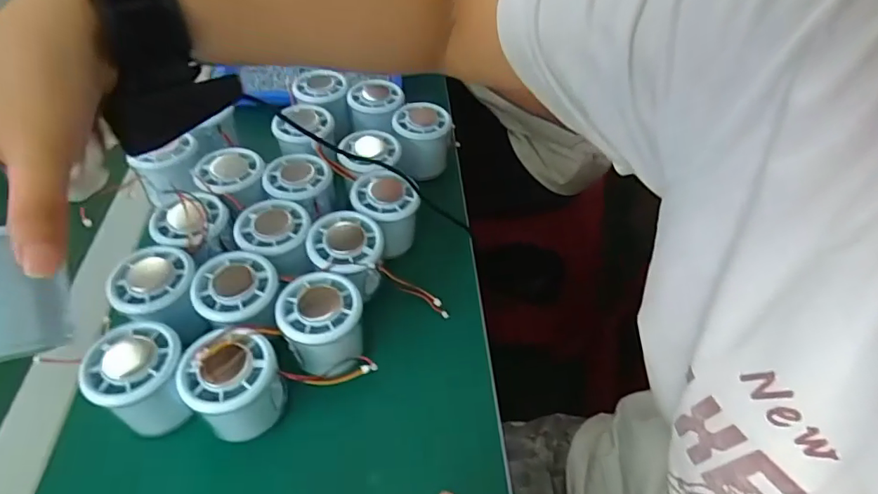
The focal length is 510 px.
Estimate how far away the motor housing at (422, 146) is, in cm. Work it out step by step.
Edges: (422, 101), (422, 181)
Physical size ≈ 8.0 cm
Size in the image = 181 - 101 = 80 px
Depth = focal length * physical size / size in the image = 510 * 8.0 / 80 = 51.0 cm
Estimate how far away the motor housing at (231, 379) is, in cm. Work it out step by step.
Edges: (231, 329), (231, 442)
Physical size ≈ 7.4 cm
Size in the image = 442 - 329 = 113 px
Depth = focal length * physical size / size in the image = 510 * 7.4 / 113 = 33.4 cm
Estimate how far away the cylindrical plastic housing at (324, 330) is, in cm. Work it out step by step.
Edges: (319, 272), (319, 375)
Physical size ≈ 7.4 cm
Size in the image = 375 - 272 = 103 px
Depth = focal length * physical size / size in the image = 510 * 7.4 / 103 = 36.6 cm
